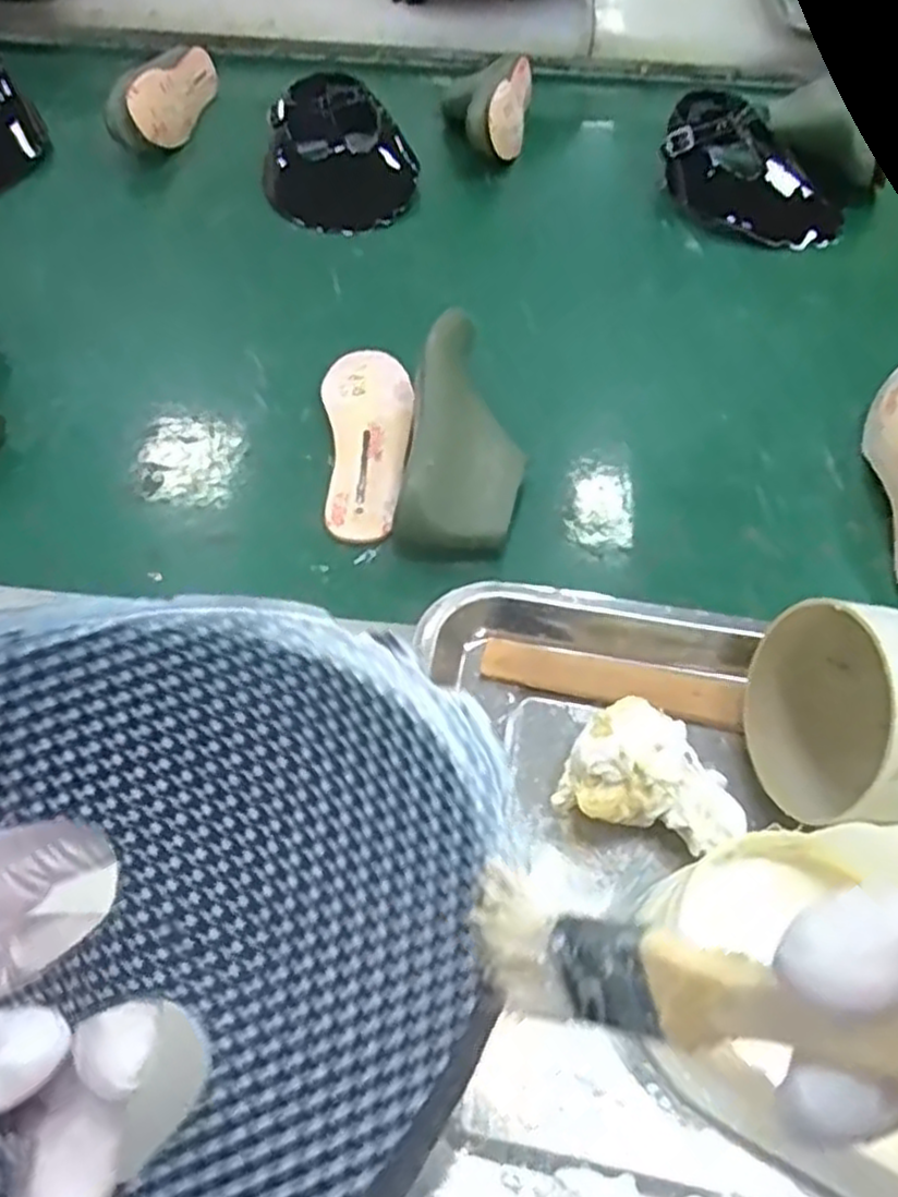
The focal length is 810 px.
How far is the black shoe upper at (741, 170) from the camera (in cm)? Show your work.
Endpoints: (684, 94), (808, 248)
Physical size: about 17.9 cm
Apparent size = sqrt((808 - 684)^2 + (248 - 94)^2) = 198 px
Distance from the camera = focal length * physical size / apparent size = 810 * 17.9 / 198 = 73.2 cm
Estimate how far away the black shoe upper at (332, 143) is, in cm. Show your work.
Endpoints: (339, 71), (339, 233)
Physical size: about 14.9 cm
Apparent size = 233 - 71 = 162 px
Distance from the camera = focal length * physical size / apparent size = 810 * 14.9 / 162 = 74.5 cm
